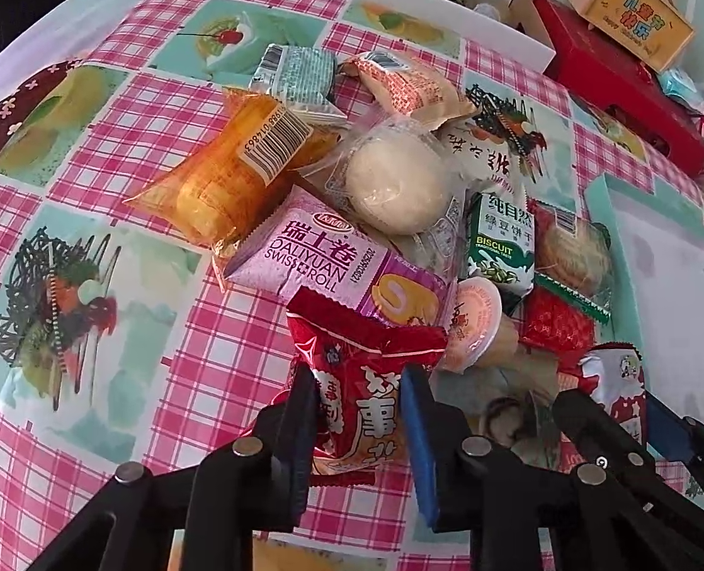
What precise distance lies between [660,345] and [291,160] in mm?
305

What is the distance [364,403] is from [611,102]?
54.4 cm

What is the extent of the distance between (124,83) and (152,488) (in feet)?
0.907

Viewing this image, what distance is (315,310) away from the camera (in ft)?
0.383

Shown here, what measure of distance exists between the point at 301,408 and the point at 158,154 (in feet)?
0.618

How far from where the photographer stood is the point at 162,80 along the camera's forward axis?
22.9 centimetres

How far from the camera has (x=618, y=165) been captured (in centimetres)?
31.4

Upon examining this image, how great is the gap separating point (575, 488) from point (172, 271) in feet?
0.613

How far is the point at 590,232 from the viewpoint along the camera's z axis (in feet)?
0.742

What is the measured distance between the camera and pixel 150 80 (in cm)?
22.8

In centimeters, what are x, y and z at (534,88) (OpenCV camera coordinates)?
(18.1, -19.5, 31.8)

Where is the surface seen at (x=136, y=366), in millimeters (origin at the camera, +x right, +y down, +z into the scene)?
(-100, 38, 158)

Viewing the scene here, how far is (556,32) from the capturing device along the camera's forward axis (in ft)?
1.340

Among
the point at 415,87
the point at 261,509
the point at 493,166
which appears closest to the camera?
the point at 261,509

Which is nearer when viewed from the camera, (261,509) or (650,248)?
(261,509)

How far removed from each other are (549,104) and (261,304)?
1.080 ft

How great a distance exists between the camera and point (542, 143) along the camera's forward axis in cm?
29.6

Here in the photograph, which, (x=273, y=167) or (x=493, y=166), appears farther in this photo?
(x=493, y=166)

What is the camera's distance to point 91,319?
160 mm

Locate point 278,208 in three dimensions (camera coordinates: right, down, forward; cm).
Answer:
(-3.6, -3.7, 18.3)

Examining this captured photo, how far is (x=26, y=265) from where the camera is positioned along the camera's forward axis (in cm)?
15.9

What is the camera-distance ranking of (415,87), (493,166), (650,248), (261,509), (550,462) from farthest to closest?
(650,248) → (493,166) → (415,87) → (550,462) → (261,509)

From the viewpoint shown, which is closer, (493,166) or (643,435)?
(643,435)
